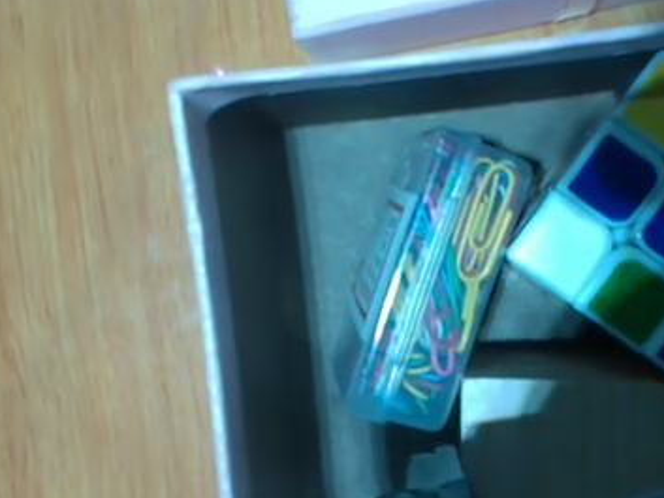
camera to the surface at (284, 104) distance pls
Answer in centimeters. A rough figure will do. 21
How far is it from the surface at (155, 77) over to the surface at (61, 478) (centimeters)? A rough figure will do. 12
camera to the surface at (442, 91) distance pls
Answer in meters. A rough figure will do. 0.22
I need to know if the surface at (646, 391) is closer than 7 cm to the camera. Nope.
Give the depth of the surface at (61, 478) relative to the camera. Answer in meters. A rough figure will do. 0.26
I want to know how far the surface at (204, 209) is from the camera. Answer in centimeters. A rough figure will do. 18
